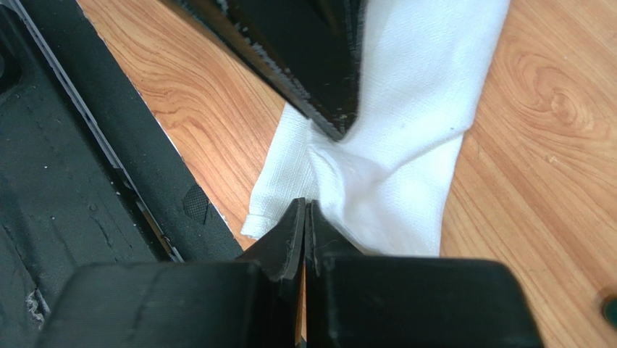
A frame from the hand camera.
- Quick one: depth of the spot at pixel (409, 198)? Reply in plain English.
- Along the camera's viewing axis, the spot at pixel (409, 198) is 5.8 in out.
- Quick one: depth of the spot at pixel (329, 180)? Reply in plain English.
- Along the camera's viewing axis, the spot at pixel (329, 180) is 5.3 in out.
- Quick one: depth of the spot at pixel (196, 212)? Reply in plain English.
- Along the camera's viewing axis, the spot at pixel (196, 212) is 7.2 in out.
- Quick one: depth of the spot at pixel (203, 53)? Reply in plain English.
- Along the camera's viewing axis, the spot at pixel (203, 53) is 6.8 in out.
